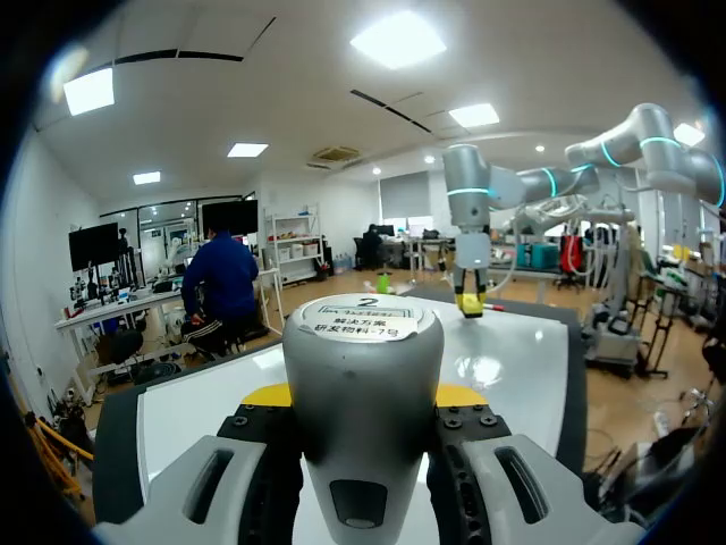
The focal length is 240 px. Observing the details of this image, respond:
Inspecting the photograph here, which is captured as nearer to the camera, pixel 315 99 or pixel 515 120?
pixel 315 99

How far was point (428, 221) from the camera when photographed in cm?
557.7

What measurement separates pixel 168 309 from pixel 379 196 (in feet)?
18.260

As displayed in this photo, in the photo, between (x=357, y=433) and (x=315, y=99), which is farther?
(x=315, y=99)

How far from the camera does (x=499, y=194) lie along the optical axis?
46.4 centimetres

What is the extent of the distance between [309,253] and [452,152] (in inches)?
195.32

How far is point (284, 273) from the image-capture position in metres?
4.901

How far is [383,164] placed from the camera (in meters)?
4.847

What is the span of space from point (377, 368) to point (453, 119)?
376.2 centimetres

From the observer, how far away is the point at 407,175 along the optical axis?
219.97 inches

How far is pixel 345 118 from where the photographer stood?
2.734 meters

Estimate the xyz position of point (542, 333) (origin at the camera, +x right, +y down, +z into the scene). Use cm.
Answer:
(43.6, 13.1, 47.8)

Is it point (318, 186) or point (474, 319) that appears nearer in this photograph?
point (474, 319)

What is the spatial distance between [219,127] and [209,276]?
7.809ft

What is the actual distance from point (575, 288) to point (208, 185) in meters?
7.973

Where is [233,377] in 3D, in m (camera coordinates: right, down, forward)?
(-0.271, 0.193, 0.397)

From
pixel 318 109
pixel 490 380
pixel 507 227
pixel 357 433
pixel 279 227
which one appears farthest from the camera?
pixel 279 227

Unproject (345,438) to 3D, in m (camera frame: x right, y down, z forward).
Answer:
(-0.008, 0.054, 0.069)

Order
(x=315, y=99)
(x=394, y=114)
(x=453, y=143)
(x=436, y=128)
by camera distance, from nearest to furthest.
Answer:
(x=315, y=99), (x=394, y=114), (x=436, y=128), (x=453, y=143)

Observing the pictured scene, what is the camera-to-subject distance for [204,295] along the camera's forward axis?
1.436m

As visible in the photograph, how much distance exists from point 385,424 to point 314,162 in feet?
17.340

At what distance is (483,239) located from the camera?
48.9 centimetres

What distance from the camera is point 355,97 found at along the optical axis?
217.1cm
